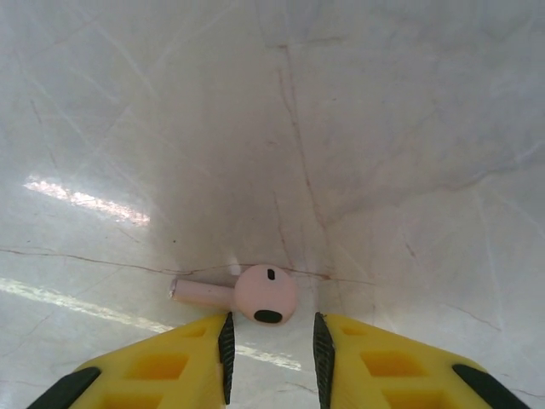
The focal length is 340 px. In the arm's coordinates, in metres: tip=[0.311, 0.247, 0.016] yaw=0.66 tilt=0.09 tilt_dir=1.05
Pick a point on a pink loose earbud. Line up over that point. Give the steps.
Pink loose earbud: at (254, 295)
Spot straight below the gripper: (272, 319)
Error right in the image ≈ -0.005 m
Error up in the image ≈ 0.015 m
Image right, in the arm's axes = (cos(yaw), sin(yaw)) = (cos(0.66), sin(0.66)) = (0.790, 0.613)
Image up, in the arm's axes = (-sin(yaw), cos(yaw)) = (-0.613, 0.790)
Move = error right × image right + error up × image up = -0.005 × (0.790, 0.613) + 0.015 × (-0.613, 0.790) = (-0.013, 0.009) m
Target = tip + move = (0.311, 0.247) + (-0.013, 0.009) = (0.298, 0.256) m
Distance to move = √((-0.013)² + 0.009²) = 0.016 m
Lined up before moving (within 0.02 m)? 0.016 < 0.02, so yes
